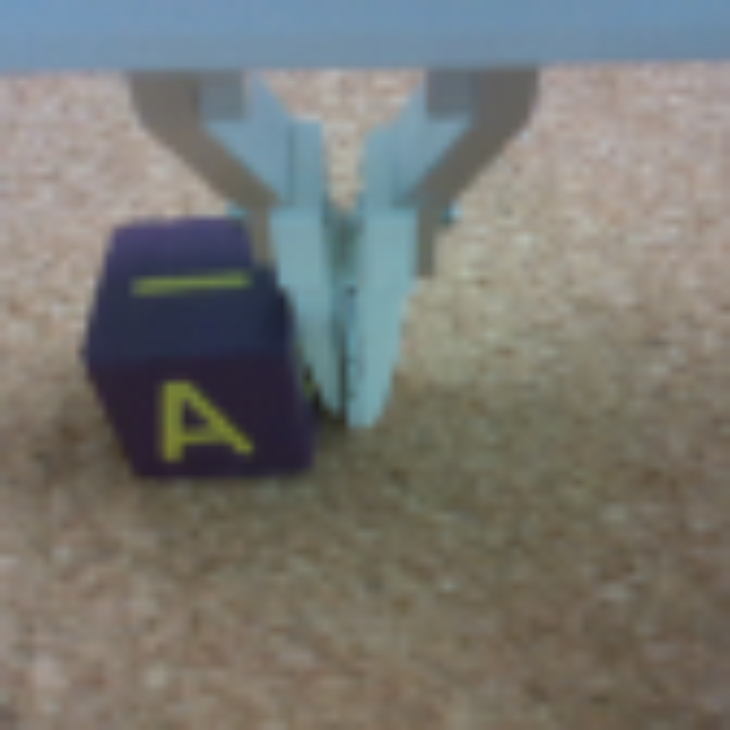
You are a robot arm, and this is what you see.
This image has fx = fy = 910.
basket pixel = no basket in view
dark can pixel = no dark can in this image
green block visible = no
